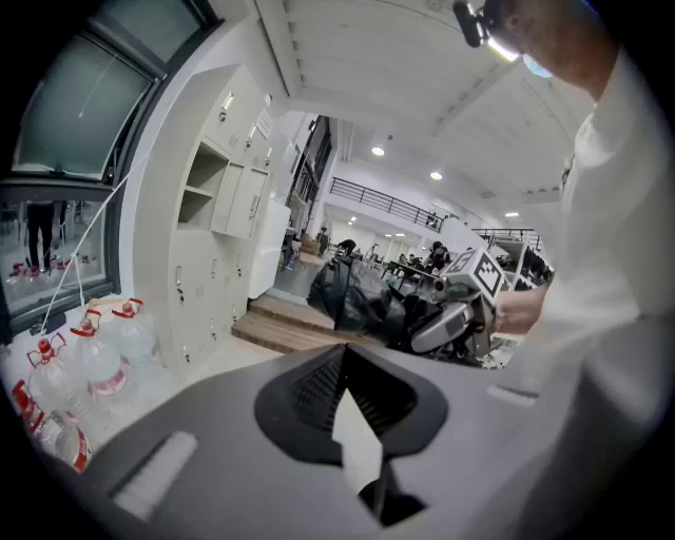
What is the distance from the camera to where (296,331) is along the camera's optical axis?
1513 mm

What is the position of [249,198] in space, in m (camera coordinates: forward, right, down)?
(0.806, -0.519, -0.404)

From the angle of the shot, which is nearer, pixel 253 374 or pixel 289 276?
pixel 253 374

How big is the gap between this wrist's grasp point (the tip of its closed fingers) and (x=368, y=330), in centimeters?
8.2

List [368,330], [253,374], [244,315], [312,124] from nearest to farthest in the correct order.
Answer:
[253,374]
[368,330]
[244,315]
[312,124]

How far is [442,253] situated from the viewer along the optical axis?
292.2 centimetres

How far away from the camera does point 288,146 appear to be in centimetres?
131.5

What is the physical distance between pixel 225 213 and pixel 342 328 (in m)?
0.966

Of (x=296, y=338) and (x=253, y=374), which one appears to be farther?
(x=296, y=338)

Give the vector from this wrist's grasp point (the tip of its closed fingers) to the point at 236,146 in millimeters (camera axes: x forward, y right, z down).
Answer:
(575, -597, -759)

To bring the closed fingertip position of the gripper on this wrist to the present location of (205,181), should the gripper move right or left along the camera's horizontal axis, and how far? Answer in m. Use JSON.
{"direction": "left", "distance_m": 0.822}

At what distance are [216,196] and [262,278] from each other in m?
0.993

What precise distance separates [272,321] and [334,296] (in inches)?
62.92

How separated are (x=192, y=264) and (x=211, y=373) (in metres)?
0.773

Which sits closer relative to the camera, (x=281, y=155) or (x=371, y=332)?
(x=371, y=332)

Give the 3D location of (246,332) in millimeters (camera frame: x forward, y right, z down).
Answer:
(1237, -824, 569)

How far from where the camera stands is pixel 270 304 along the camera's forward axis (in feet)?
5.483

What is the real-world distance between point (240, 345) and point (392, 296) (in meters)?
1.489

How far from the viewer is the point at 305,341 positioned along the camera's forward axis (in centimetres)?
141.9

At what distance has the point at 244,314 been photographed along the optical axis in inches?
56.56

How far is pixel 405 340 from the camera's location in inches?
7.14

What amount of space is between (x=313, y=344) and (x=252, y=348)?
55.6 cm

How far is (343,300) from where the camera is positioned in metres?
0.178

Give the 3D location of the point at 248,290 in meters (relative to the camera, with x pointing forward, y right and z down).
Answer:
(1.432, -0.893, 0.216)

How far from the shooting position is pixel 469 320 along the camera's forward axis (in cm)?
17.6

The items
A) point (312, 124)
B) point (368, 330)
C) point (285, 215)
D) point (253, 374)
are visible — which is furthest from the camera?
point (312, 124)

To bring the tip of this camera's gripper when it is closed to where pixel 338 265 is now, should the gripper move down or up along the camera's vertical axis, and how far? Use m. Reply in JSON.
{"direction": "up", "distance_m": 0.057}
